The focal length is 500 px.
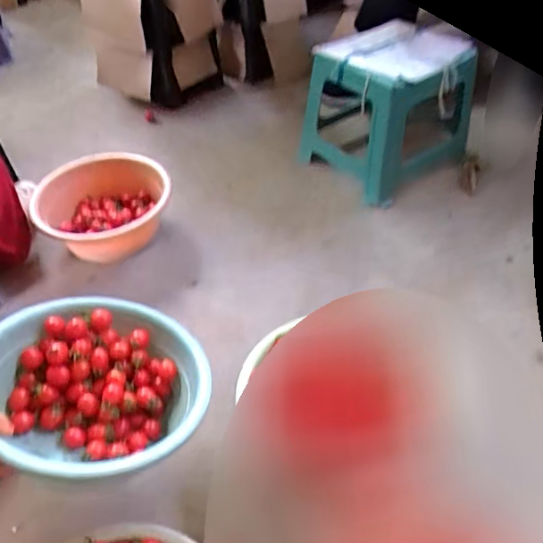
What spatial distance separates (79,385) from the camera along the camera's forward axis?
0.616 m

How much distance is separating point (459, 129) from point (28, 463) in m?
1.048

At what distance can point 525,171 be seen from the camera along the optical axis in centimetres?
100.6

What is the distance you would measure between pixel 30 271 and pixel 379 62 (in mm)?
800

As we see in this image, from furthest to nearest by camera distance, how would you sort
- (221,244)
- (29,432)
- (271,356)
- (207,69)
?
(207,69)
(221,244)
(271,356)
(29,432)

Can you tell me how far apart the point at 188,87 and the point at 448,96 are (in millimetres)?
748

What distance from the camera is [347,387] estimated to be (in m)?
0.679

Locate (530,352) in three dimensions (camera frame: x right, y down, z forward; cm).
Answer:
(41.2, 12.8, 79.5)

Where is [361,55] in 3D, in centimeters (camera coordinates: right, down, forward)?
(17.8, -42.7, 99.1)

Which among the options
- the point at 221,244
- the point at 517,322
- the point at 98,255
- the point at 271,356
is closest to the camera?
the point at 271,356

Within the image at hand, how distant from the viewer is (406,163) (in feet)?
3.530

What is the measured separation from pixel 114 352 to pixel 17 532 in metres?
0.259

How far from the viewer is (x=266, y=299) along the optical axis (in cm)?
88.3

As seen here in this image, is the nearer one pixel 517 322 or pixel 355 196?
pixel 517 322

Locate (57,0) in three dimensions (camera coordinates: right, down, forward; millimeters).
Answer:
(-762, -966, 1785)

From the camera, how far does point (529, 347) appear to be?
80.0 centimetres

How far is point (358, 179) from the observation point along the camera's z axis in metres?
1.100

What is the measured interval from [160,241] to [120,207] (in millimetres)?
122

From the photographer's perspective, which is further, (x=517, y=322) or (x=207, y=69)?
(x=207, y=69)

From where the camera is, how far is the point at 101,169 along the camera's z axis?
1.038m

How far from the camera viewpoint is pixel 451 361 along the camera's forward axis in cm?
71.8

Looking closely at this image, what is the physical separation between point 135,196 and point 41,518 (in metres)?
0.608

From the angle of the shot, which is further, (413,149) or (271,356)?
(413,149)
